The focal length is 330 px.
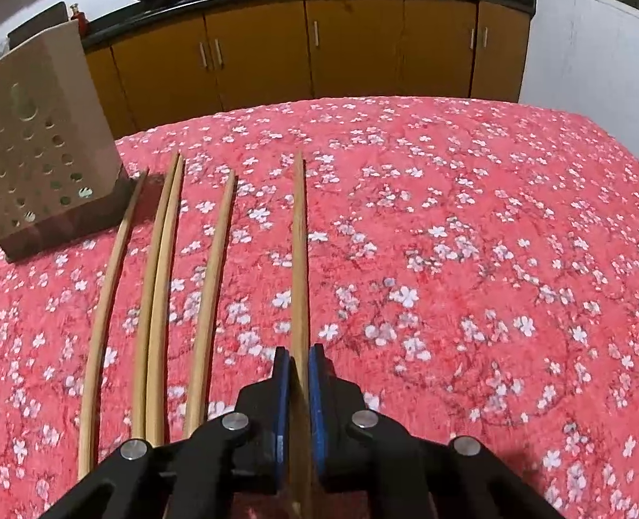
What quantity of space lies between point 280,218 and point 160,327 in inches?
3.58

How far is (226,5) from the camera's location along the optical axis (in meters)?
0.902

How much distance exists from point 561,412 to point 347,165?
0.200 m

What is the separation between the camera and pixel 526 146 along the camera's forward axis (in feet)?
0.859

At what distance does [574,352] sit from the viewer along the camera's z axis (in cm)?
12.0

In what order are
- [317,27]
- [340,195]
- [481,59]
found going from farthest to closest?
[481,59], [317,27], [340,195]

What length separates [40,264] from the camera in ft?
0.579

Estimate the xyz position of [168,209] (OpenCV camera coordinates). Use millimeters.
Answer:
(-96, -33, 195)

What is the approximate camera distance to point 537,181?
0.219 metres

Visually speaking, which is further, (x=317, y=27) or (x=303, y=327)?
(x=317, y=27)

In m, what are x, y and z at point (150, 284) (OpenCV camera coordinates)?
(-0.088, 0.013, 0.156)

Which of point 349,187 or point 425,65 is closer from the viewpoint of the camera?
point 349,187

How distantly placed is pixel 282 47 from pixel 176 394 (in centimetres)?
130.8

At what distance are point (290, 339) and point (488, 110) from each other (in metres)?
0.346

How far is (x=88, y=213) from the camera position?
18.5 centimetres

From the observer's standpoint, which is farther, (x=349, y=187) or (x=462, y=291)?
(x=349, y=187)

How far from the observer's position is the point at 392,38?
3.705ft

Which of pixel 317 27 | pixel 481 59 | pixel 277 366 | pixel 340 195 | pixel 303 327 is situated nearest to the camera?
pixel 277 366

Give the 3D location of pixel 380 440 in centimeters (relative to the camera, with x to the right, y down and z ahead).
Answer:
(1.5, 4.3, 6.9)

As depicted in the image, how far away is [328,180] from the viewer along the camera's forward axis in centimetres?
21.6

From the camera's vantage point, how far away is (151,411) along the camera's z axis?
0.108 m

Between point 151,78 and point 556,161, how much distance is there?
4.321ft

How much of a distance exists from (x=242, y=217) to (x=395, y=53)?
53.53 inches
